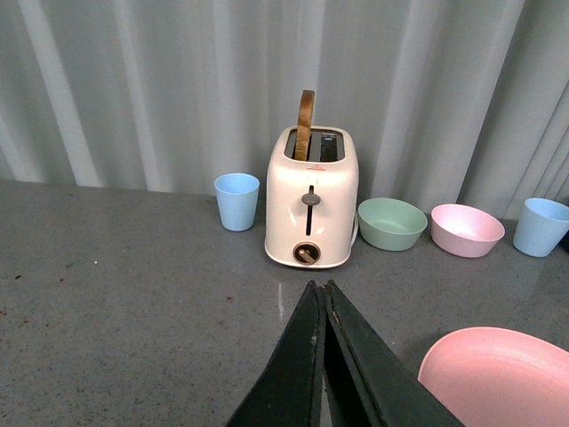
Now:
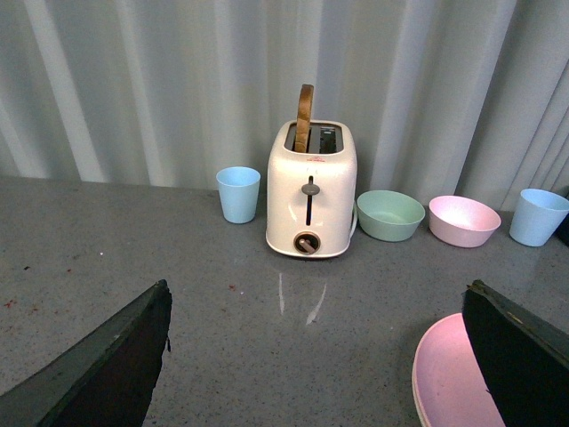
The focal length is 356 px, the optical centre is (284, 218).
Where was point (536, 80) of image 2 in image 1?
[542, 88]
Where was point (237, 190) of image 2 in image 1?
[236, 198]
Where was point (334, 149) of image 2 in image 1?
[335, 157]
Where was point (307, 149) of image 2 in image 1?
[307, 157]
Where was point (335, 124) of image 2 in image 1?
[336, 131]
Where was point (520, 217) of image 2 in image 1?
[524, 227]
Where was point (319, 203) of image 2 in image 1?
[319, 213]
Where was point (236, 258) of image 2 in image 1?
[234, 267]
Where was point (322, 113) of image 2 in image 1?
[323, 118]
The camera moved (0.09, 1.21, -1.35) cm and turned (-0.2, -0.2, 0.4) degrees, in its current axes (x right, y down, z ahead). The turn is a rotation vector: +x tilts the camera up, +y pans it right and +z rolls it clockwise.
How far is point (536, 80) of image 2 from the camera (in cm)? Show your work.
Match in image 1: (542, 88)
Lens distortion: small
Corrected for the turn = (542, 88) rotated by (0.2, 0.2, -0.4) degrees = (543, 84)
Disparity in x = 543 - 536 = 7 px, too small to triangulate
Estimated depth ~ 56.1 cm
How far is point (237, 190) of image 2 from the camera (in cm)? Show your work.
Match in image 1: (236, 198)
Lens distortion: small
Corrected for the turn = (236, 198) rotated by (0.2, 0.2, -0.4) degrees = (237, 197)
Disparity in y = 197 - 190 = 7 px, too small to triangulate
Estimated depth ~ 59.7 cm
